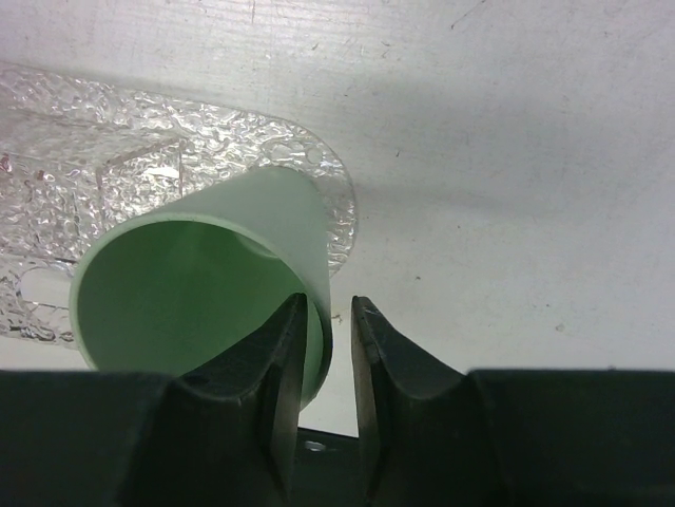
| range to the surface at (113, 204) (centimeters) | 25.8 |
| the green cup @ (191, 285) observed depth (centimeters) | 19.7 |
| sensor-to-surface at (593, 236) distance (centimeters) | 24.8 |
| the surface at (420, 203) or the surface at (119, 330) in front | surface at (119, 330) |
